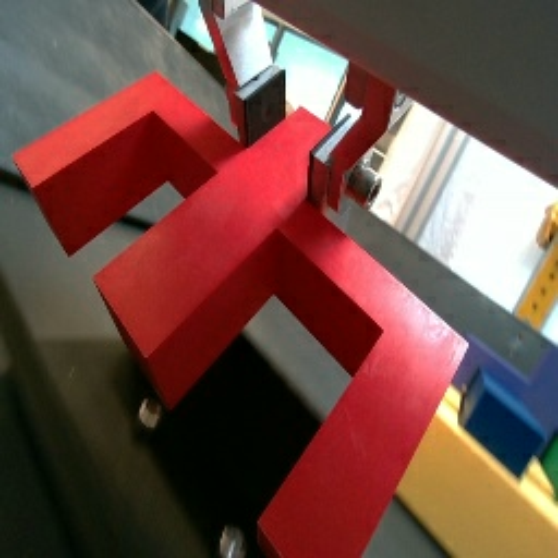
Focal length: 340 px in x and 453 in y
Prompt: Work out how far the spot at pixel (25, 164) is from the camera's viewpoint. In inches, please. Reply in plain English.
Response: 5.1 inches, roughly.

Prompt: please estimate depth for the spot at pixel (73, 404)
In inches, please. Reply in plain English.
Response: Around 4.9 inches.

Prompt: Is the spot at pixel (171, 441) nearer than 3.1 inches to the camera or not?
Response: nope

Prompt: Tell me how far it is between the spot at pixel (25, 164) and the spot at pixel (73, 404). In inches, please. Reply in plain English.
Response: About 2.8 inches, straight-line.

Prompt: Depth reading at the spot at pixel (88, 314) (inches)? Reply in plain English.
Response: I'd estimate 7.2 inches.

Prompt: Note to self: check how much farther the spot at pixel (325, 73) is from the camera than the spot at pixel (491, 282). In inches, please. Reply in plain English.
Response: Approximately 86.5 inches.

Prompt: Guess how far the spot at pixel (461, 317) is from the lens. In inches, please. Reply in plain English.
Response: That's 19.4 inches.

